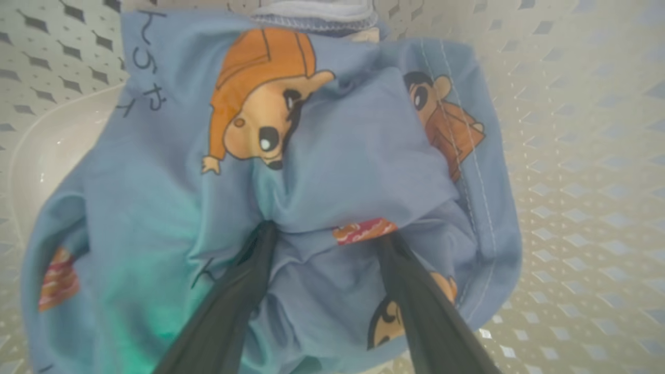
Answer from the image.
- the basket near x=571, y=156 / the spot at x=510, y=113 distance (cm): 3.1
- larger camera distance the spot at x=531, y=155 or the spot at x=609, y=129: spot at x=531, y=155
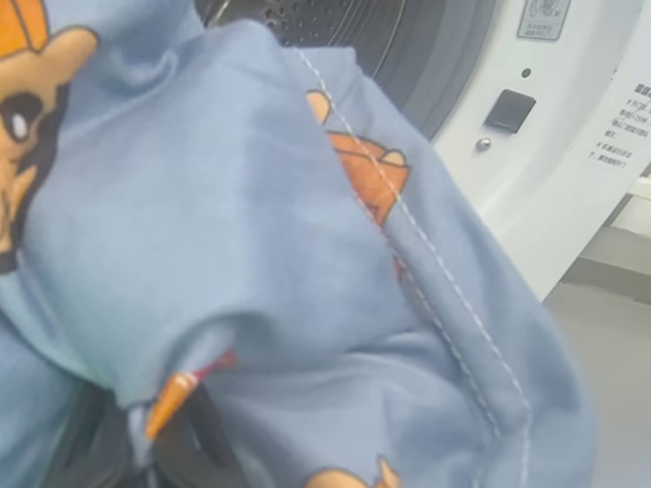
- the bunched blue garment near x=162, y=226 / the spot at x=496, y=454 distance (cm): 6.2
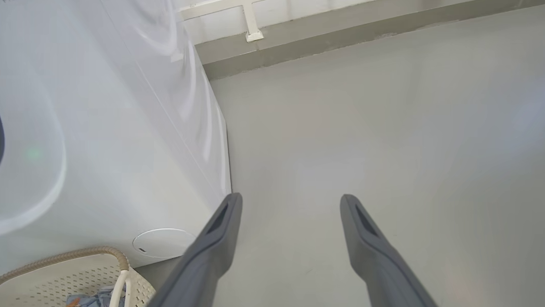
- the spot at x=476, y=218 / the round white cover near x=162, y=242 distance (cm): 53.7
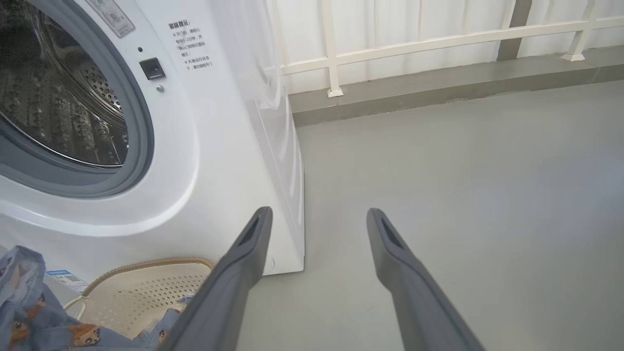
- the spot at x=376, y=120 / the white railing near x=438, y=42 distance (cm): 39.4
